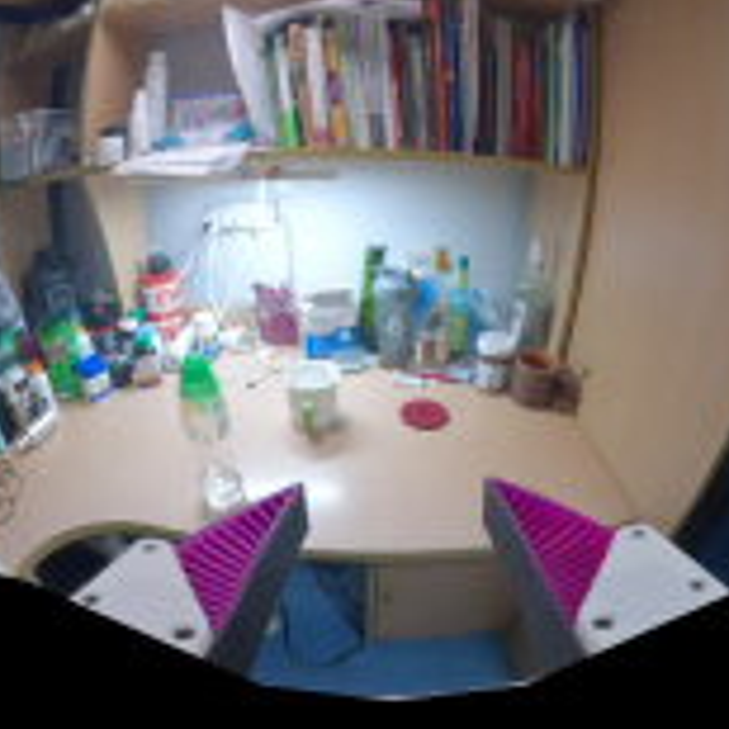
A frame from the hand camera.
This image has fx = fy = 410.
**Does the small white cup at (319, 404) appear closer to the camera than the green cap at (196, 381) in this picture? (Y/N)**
N

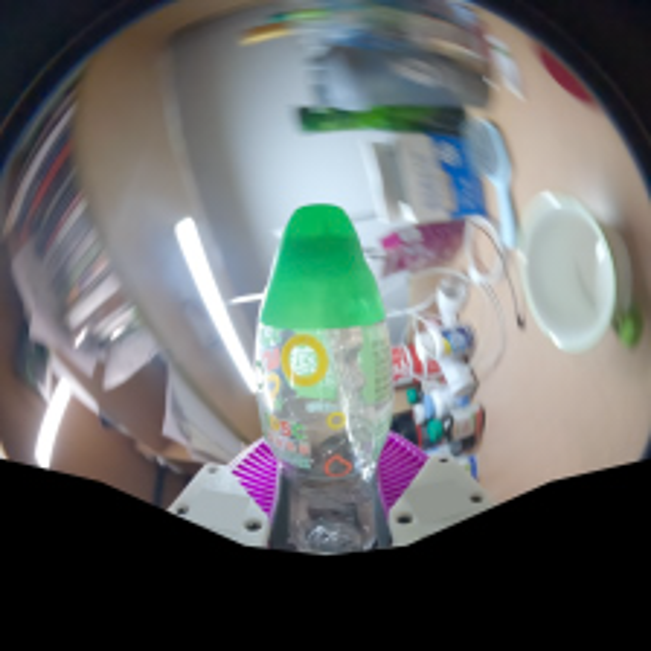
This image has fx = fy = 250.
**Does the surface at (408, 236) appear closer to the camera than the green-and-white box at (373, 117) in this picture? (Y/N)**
N

